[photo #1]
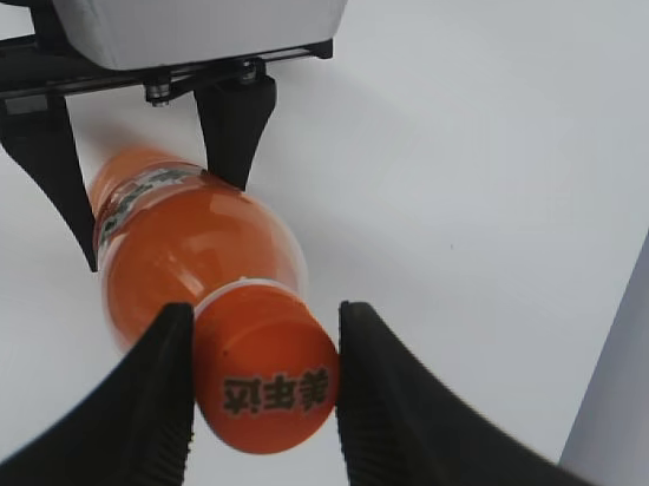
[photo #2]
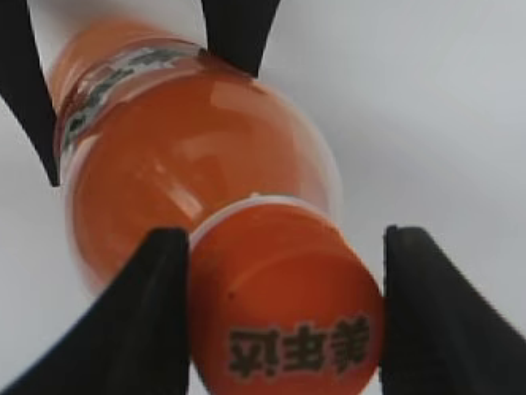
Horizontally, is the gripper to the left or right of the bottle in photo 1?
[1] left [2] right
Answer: [2]
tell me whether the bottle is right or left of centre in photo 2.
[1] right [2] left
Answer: [2]
